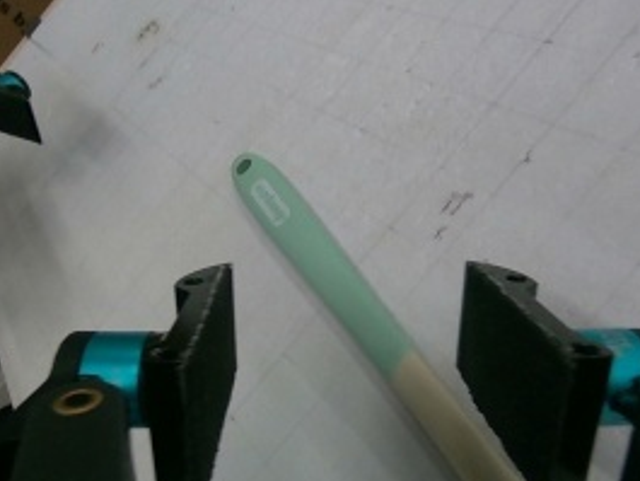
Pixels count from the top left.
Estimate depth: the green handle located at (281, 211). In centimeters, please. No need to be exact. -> 18
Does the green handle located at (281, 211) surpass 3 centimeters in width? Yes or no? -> No
